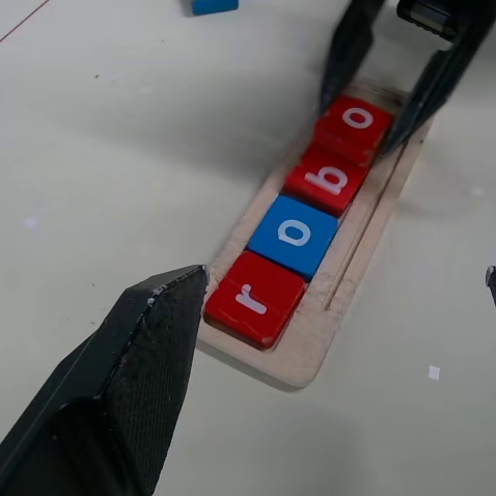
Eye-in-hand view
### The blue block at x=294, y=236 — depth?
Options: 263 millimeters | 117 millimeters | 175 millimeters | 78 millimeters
175 millimeters

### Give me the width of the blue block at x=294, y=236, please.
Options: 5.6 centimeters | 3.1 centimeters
3.1 centimeters

